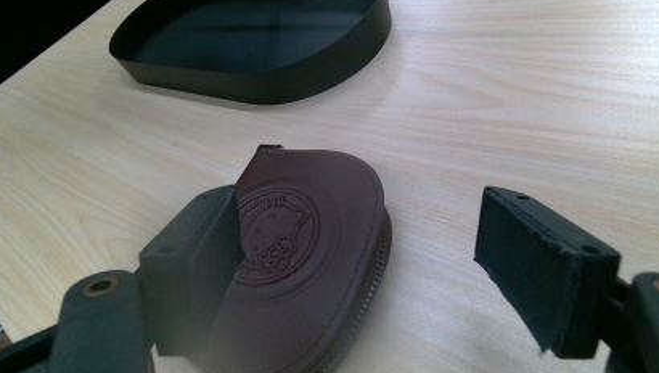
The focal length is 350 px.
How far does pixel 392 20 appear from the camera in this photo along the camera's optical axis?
271 mm

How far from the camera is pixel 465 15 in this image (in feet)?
0.81

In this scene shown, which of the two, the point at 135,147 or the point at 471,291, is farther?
the point at 135,147

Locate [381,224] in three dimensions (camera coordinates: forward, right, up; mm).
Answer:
(145, 22, -16)

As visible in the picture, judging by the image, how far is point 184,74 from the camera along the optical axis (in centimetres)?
27.3

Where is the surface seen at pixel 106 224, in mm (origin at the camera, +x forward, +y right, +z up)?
(231, -149, -25)

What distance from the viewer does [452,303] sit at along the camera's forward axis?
0.14 metres

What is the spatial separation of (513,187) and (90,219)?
0.26 metres

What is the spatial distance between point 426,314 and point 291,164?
93mm

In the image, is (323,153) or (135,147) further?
(135,147)

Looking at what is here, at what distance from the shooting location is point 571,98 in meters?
0.18

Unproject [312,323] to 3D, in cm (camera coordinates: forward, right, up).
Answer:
(12.6, -0.6, -4.9)

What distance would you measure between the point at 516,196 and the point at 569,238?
0.068 feet

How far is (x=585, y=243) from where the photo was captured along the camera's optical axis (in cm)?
6.8

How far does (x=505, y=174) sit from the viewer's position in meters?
0.17

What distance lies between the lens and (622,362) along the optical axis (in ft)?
0.21

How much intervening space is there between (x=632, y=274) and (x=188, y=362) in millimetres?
184

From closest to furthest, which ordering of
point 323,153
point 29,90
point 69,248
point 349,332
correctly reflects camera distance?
point 349,332
point 323,153
point 69,248
point 29,90

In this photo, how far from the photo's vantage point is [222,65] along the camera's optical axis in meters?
0.31

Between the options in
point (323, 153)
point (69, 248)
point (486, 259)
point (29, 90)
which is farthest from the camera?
point (29, 90)

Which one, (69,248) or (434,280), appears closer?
(434,280)

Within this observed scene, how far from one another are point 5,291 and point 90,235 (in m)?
0.06

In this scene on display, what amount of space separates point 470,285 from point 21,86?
0.56 m
